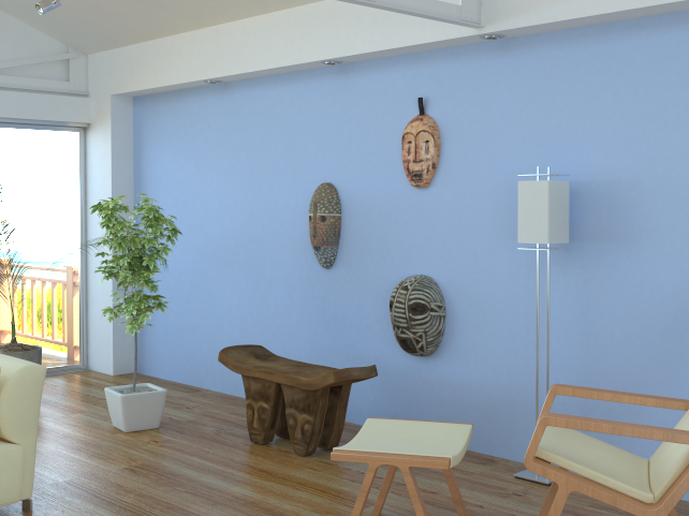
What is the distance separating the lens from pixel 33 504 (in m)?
4.26

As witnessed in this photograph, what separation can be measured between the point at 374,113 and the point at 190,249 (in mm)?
2074

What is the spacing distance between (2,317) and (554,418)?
17.1 ft

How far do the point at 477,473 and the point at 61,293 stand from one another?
4157 mm

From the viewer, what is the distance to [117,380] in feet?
23.9

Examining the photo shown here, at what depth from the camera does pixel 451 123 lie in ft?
17.1

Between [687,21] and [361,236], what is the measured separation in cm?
228

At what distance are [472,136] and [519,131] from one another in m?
0.30

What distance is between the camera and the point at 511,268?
4.96m

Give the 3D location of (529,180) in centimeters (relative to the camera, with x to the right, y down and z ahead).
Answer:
(95, -40, 486)

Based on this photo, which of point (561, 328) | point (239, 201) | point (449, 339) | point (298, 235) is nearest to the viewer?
point (561, 328)

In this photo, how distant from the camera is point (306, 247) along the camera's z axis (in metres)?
6.10

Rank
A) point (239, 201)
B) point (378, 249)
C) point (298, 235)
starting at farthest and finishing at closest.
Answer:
point (239, 201) > point (298, 235) > point (378, 249)

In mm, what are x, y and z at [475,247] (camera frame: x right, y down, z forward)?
(706, -58, 5123)

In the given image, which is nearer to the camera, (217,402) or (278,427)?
(278,427)

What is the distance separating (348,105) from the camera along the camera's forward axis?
5.78 m

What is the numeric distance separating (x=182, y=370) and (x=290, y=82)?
2.38 m

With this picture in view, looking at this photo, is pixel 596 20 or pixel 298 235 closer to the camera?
pixel 596 20

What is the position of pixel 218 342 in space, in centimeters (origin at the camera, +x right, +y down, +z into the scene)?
(-90, 61, 682)

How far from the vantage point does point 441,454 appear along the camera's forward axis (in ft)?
11.6

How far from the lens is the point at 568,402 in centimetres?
475

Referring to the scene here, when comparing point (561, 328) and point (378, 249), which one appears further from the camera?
point (378, 249)

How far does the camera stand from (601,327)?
4.60 m
